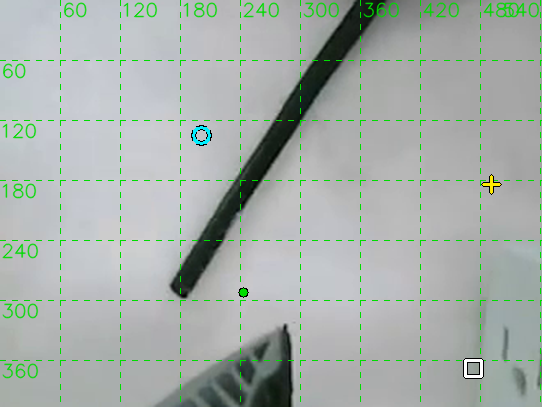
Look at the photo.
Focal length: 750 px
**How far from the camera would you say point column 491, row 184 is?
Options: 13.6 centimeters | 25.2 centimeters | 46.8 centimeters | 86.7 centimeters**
13.6 centimeters

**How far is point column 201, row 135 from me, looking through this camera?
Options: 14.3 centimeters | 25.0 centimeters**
14.3 centimeters

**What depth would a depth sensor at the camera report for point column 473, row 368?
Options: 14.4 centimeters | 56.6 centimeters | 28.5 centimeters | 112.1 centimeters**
14.4 centimeters

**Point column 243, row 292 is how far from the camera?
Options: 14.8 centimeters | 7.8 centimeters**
14.8 centimeters

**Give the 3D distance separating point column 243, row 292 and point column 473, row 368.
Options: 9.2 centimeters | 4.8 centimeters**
4.8 centimeters

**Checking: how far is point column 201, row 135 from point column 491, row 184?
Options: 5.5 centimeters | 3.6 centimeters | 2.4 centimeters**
5.5 centimeters

